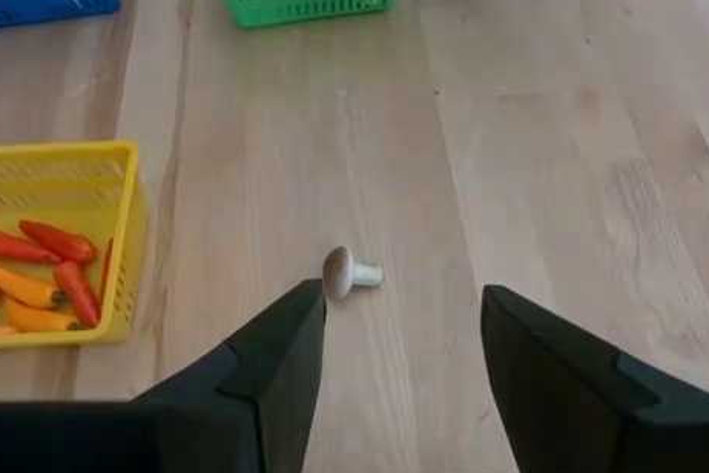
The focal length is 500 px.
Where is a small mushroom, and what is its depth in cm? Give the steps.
Location: (347, 271)
Endpoints: (341, 246), (355, 286)
Apparent size = √((355 - 341)² + (286 - 246)²) = 42 px
True size ≈ 2.5 cm
Distance from the camera = focal length · true size / apparent size = 500 · 2.5 / 42 = 29.8 cm
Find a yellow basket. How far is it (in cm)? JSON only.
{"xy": [8, 246], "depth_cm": 29.8}
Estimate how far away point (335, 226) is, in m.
0.324
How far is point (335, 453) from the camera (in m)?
0.262
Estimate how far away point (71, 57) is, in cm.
39.1
